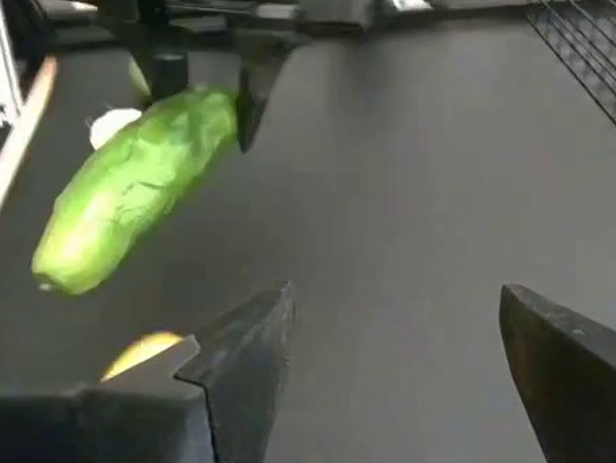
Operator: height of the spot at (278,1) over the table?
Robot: Its height is 15.1 cm.
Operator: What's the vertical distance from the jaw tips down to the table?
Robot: The tips are 16.5 cm up.
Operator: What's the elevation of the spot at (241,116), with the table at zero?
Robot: Its height is 10.0 cm.
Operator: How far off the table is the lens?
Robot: It's 26.2 cm up.
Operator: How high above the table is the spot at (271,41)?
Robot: It's 14.1 cm up.
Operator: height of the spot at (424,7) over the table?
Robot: It's 1.8 cm up.
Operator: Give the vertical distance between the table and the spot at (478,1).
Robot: Its height is 1.7 cm.
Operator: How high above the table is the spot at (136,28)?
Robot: Its height is 14.4 cm.
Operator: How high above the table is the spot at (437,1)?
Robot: It's 2.0 cm up.
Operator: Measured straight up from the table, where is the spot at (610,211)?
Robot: It's 0.0 cm up.
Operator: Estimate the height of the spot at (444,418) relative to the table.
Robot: Its height is 0.0 cm.
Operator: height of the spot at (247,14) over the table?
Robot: Its height is 14.9 cm.
